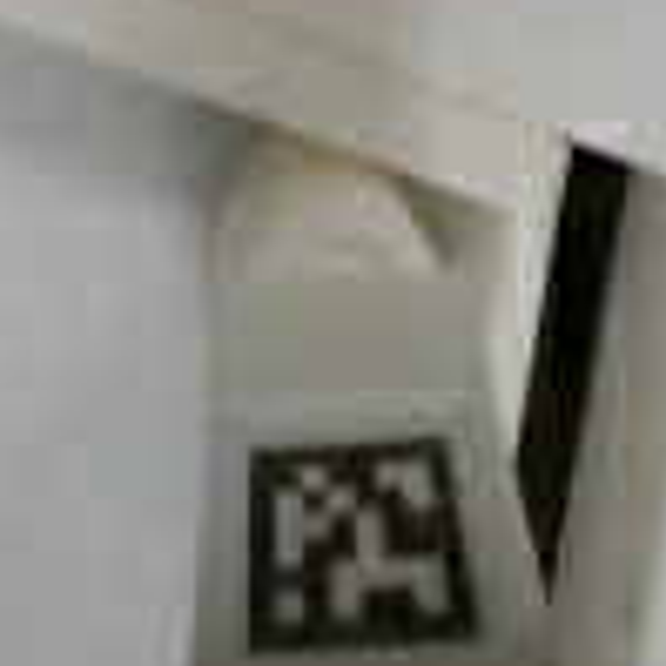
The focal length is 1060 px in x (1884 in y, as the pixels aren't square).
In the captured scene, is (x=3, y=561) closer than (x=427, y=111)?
No

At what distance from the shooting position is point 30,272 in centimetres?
16.1

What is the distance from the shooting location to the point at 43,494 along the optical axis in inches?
6.59

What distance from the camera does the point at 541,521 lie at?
182 millimetres

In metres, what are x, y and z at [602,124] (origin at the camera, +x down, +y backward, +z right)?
(-0.016, -0.142, 0.036)

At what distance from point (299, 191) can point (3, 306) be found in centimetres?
4.9

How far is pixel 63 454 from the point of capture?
0.167 meters

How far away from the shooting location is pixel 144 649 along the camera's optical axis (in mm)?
174

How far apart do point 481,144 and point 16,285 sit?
7.1cm

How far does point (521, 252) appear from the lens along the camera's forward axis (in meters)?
0.144

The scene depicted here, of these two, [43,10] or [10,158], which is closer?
[43,10]

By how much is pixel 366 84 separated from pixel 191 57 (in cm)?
2.2

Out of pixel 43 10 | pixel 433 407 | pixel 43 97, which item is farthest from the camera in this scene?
pixel 43 97

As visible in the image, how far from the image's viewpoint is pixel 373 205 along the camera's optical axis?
0.143 m

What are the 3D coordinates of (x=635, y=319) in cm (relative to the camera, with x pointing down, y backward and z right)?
(-0.1, -16.4, 4.7)

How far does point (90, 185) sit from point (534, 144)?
0.066m

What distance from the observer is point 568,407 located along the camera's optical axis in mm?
178

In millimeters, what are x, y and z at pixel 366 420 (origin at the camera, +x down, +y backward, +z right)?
(5, -103, 3)

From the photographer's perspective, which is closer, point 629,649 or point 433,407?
point 433,407

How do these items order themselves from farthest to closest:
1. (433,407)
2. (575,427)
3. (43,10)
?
1. (575,427)
2. (43,10)
3. (433,407)

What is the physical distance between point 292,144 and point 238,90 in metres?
0.020

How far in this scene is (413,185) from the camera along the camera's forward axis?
151 millimetres

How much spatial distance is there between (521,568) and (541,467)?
9.0 cm
